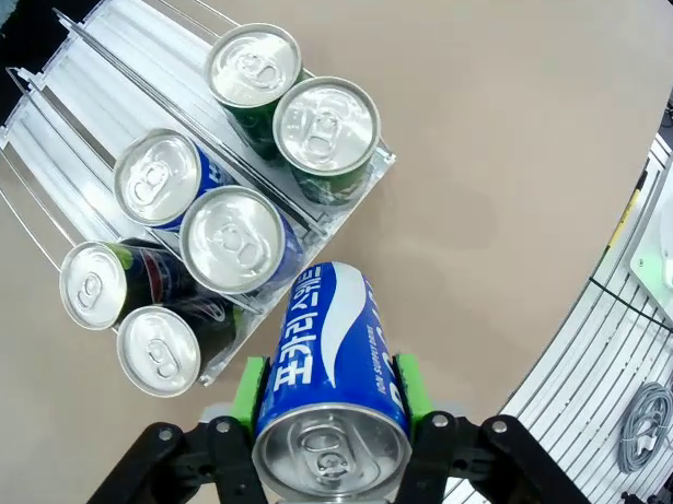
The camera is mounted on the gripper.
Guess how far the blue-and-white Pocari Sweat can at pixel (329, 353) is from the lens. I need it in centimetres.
roughly 12.3 cm
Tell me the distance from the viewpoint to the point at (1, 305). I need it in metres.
roughly 0.323 m
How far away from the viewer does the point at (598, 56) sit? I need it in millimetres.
roughly 338 mm
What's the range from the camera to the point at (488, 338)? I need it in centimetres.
roughly 32.7 cm
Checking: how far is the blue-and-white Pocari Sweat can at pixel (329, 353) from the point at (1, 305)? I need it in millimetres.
roughly 422 mm
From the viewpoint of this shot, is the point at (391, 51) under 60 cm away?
yes
